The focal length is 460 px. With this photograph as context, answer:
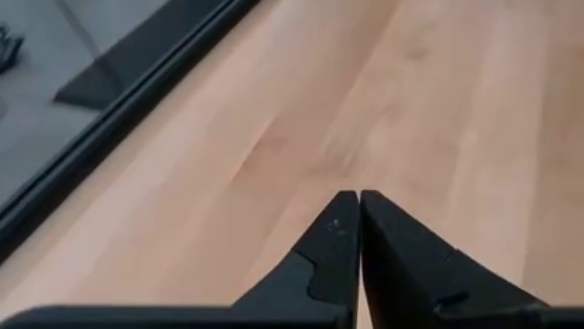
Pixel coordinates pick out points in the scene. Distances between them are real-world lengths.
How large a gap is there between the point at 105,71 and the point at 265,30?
1.991m

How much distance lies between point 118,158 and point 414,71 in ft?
0.801

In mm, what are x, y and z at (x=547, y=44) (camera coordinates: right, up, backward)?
(210, 98, -358)

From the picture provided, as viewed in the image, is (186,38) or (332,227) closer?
(332,227)

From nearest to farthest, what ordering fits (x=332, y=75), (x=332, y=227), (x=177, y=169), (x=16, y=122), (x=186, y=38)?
(x=332, y=227) < (x=177, y=169) < (x=332, y=75) < (x=186, y=38) < (x=16, y=122)

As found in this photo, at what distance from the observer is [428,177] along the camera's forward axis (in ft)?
0.944

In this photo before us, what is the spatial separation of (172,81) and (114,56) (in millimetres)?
2079

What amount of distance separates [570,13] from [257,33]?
0.291m

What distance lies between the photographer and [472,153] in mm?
294

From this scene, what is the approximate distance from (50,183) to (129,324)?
33.1 cm

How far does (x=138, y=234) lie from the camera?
30.2 cm

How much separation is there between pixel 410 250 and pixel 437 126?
10.26 inches

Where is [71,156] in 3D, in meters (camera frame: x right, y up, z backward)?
(-0.162, 0.006, -0.347)

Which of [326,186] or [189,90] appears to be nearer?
[326,186]

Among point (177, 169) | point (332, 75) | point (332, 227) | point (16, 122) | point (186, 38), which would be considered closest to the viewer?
point (332, 227)

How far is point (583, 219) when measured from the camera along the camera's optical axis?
0.245 m

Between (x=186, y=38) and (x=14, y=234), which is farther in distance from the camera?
(x=186, y=38)

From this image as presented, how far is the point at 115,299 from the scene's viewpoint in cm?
27.1

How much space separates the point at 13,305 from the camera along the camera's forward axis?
0.283 m

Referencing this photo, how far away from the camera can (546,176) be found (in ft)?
0.885

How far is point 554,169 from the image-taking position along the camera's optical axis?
0.272 m

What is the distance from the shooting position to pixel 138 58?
2.219 meters

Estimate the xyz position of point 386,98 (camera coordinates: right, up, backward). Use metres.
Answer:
(0.073, 0.051, -0.350)
